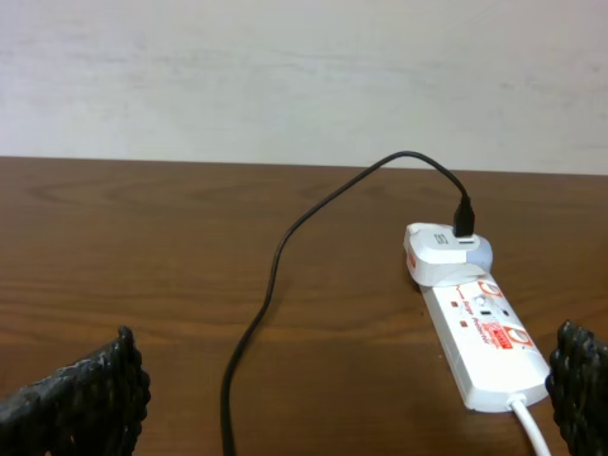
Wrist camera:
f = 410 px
Query: Estimate the distance between the camera and pixel (335, 199). [meters]
Result: 0.525 m
Query: Estimate the distance between the camera and pixel (104, 19). [meters]
Result: 0.526 m
Query: Estimate the distance between the camera and pixel (90, 269). [meters]
Result: 0.404 m
Query: Estimate the distance between the camera and pixel (532, 115). [meters]
Result: 0.572 m
